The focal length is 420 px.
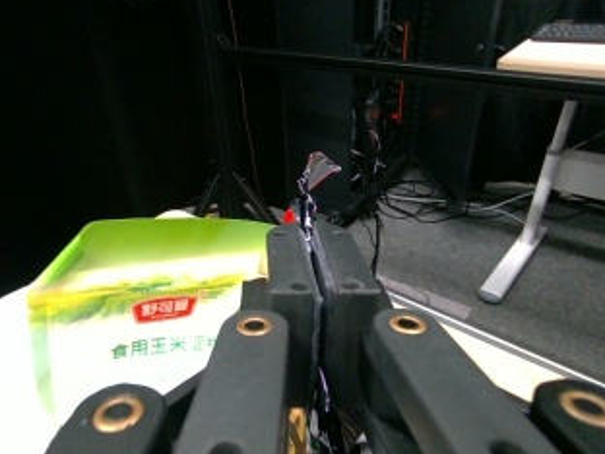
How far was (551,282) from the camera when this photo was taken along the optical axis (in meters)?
1.471

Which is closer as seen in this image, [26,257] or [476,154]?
[26,257]

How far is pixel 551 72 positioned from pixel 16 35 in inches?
48.62

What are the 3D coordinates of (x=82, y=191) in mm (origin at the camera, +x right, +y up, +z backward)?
(-664, 108, -1222)

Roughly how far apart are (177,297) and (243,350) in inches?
8.47

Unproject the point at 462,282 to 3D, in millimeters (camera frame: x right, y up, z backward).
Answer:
(543, -189, -1480)

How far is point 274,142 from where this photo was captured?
157.9 centimetres

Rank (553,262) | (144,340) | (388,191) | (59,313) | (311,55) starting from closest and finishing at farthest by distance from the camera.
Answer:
(59,313) < (144,340) < (311,55) < (553,262) < (388,191)

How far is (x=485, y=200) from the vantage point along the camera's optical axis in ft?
6.157

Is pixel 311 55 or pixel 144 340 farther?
pixel 311 55

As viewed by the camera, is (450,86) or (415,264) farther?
(415,264)

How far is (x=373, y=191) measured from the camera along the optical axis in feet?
6.045

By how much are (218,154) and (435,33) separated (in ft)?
3.137

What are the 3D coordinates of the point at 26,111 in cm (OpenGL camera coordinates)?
(-71.7, 30.0, -103.6)

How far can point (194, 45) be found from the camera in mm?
1235

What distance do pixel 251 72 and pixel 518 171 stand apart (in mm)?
1275

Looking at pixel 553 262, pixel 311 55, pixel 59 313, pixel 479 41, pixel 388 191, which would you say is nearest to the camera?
pixel 59 313

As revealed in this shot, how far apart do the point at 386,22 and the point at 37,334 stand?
1.777m

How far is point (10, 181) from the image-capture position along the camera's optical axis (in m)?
1.058

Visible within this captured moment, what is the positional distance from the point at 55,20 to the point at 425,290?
53.02 inches

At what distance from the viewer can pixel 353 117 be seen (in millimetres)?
1586

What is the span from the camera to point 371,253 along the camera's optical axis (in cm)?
164.6

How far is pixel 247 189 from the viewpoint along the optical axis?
4.667 feet
